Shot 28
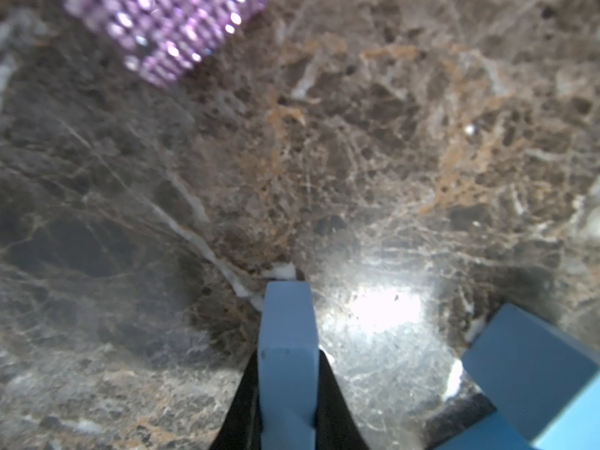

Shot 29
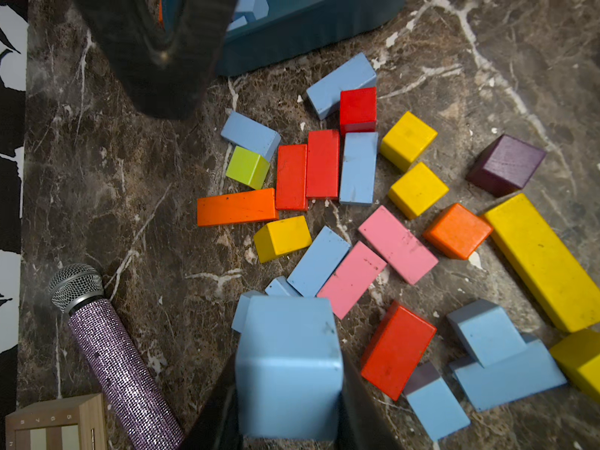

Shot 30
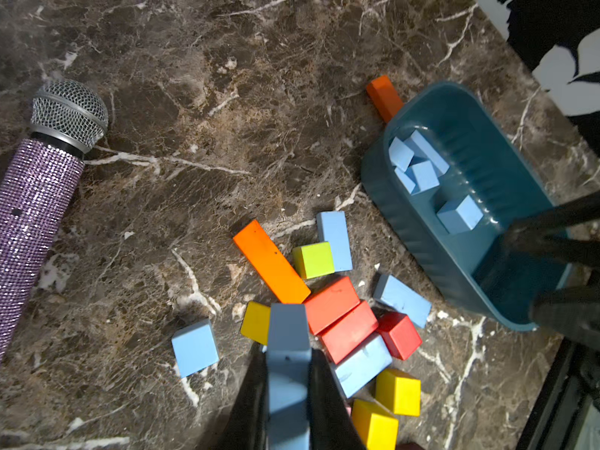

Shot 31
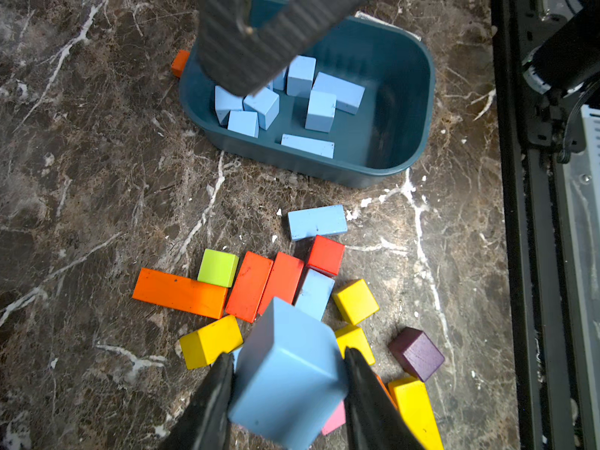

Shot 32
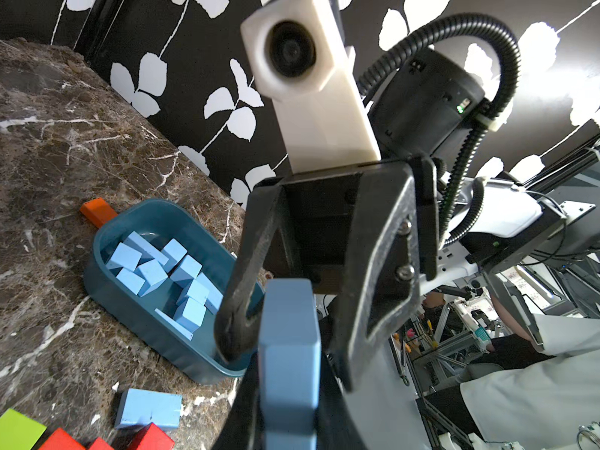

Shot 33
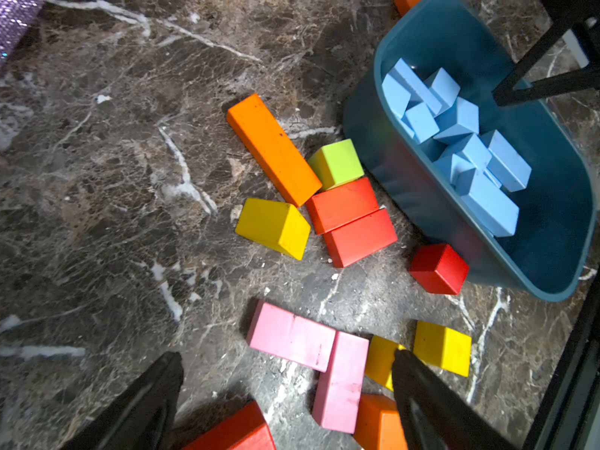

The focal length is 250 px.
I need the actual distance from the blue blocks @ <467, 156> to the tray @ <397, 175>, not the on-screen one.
7.9 centimetres.
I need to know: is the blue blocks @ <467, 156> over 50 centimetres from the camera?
No.
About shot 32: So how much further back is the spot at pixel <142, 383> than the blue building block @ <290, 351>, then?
21.4 centimetres.
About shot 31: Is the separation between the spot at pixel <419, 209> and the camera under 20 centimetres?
No.
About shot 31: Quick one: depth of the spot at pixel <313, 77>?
28.9 centimetres.
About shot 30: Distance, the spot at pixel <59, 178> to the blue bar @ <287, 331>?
21.7 centimetres.
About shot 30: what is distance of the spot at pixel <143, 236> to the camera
22.3 centimetres.
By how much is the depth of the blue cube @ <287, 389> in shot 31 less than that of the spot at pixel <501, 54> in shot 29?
14.2 centimetres.
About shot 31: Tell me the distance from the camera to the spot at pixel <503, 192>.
31.9 centimetres.
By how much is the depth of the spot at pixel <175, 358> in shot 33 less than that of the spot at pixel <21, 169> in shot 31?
17.7 centimetres.
